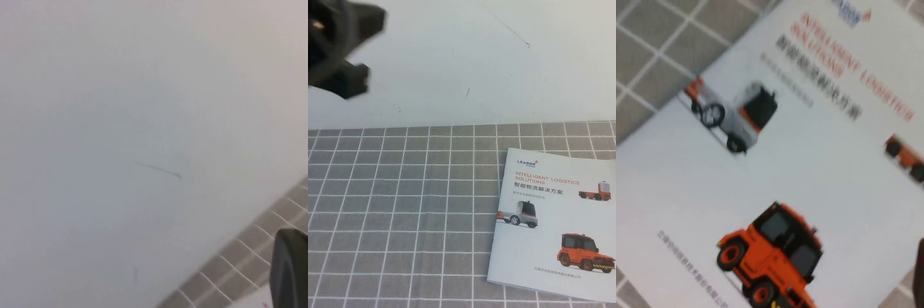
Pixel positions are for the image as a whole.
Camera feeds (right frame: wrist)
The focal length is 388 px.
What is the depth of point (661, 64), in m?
0.314
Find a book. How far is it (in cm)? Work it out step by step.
Location: (817, 167)
Edges: (709, 68), (900, 280)
Span in pixels = √((900 − 709)² + (280 − 68)²) = 285 px
Real span ≈ 21.2 cm
Depth = focal length × real span ÷ span in pixels = 388 × 21.2 ÷ 285 = 28.9 cm
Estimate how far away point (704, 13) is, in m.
0.326
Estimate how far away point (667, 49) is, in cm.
31.8
